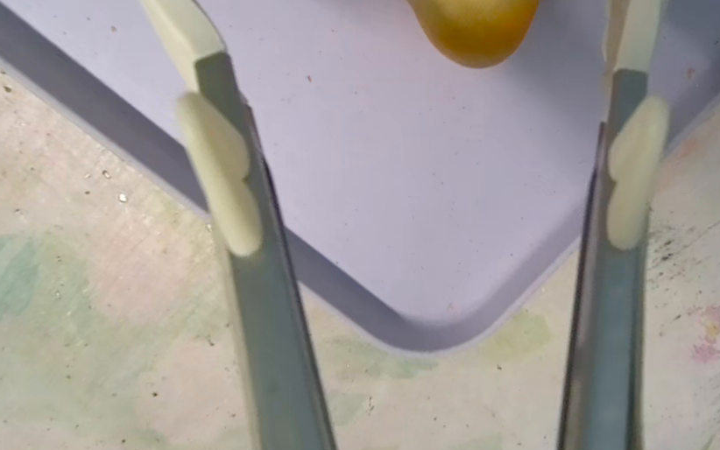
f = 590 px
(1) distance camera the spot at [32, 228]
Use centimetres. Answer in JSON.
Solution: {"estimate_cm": 21.1}
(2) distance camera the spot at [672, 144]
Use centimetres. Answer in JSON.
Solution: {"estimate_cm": 20.4}
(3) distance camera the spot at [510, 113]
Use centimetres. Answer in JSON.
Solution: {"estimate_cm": 19.7}
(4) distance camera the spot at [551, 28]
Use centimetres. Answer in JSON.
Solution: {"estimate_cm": 18.6}
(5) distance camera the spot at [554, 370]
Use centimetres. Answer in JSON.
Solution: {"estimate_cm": 24.4}
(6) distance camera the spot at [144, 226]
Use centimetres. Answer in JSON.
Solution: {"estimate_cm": 21.2}
